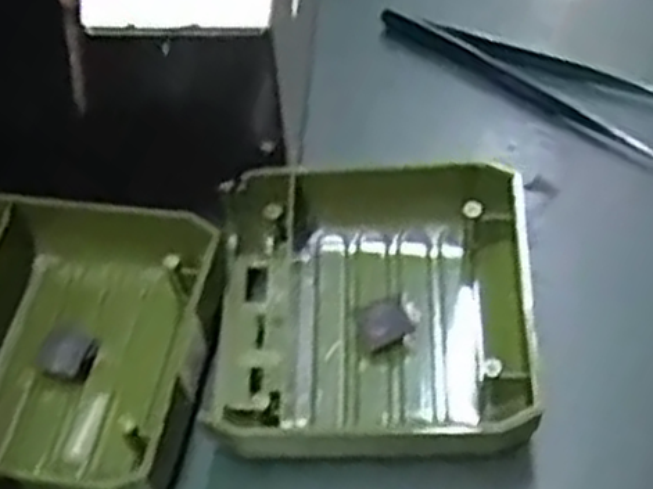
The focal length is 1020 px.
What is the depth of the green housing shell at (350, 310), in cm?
30.0
